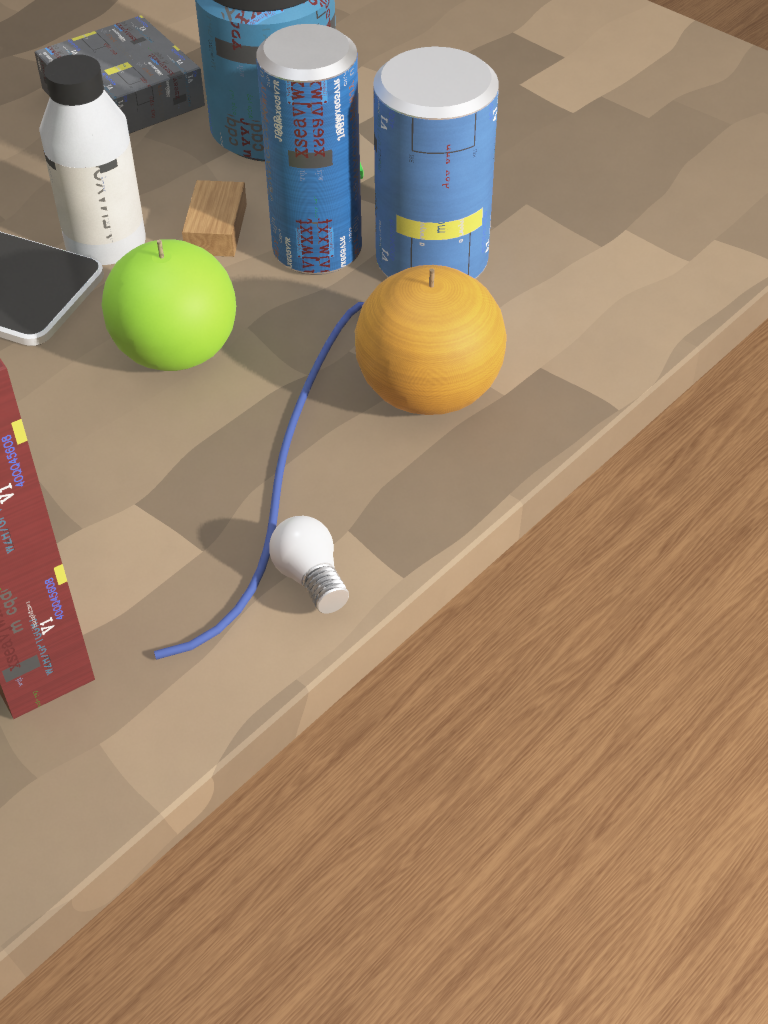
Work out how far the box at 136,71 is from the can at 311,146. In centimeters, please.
about 22.3 centimeters
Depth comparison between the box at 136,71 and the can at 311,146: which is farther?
the box
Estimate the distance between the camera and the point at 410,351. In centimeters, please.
about 69.5 centimeters
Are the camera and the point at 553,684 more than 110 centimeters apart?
yes
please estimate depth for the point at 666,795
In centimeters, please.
about 137.9 centimeters
